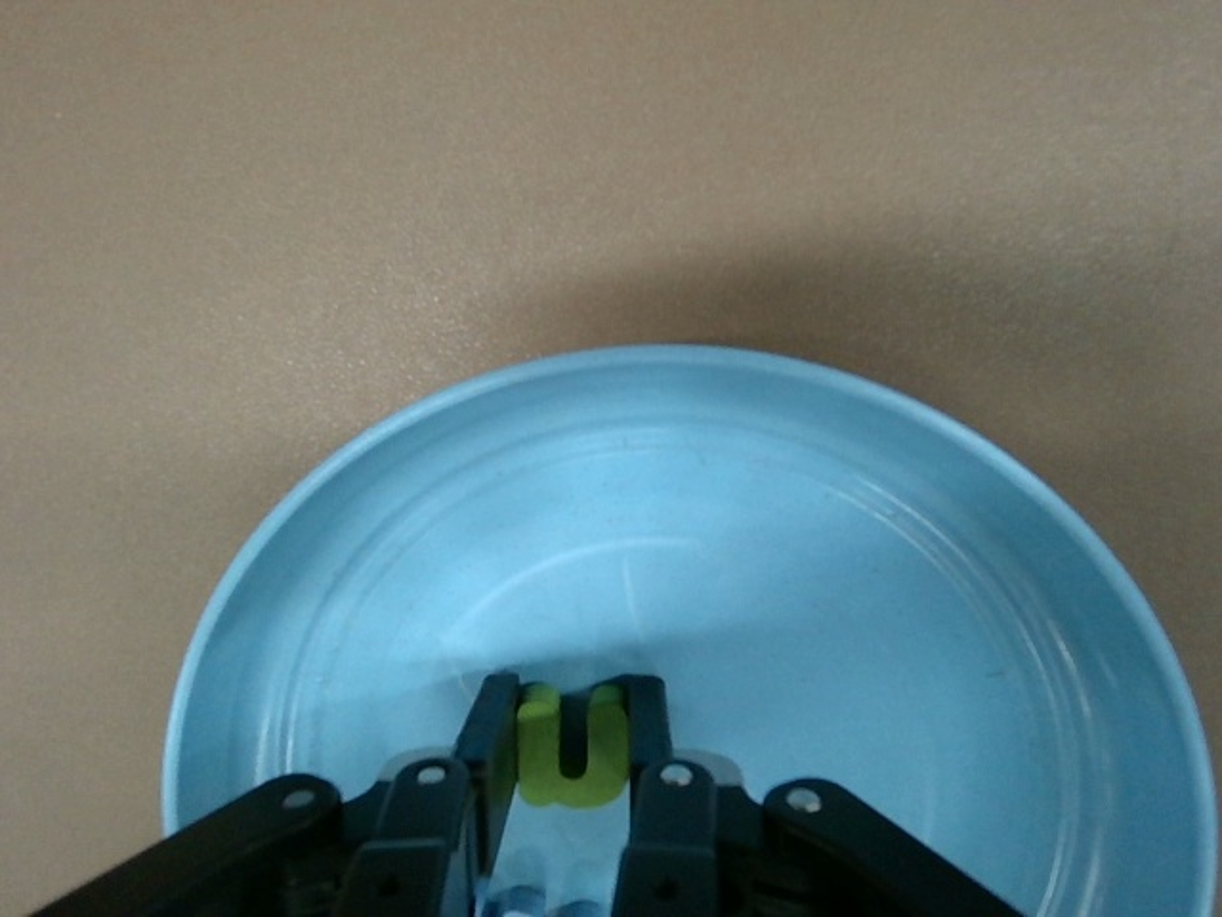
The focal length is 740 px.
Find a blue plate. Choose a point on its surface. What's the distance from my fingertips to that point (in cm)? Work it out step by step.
Where the fingertips would meet: pixel (570, 746), depth ≈ 16.4 cm
Blue plate: pixel (867, 606), depth ≈ 15.2 cm
Ahead = object depth - fingertip depth = 15.2 - 16.4 = -1.2 cm
Right of the fingertips ≈ 6.2 cm
Down from the fingertips ≈ -3.3 cm
Straight-line distance = sqrt(ahead^2 + right^2 + down^2) = sqrt((-1.2)^2 + 6.2^2 + (-3.3)^2) = 7.1 cm
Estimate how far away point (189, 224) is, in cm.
15.5
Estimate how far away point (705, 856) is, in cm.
9.2
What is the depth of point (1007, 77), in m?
0.14
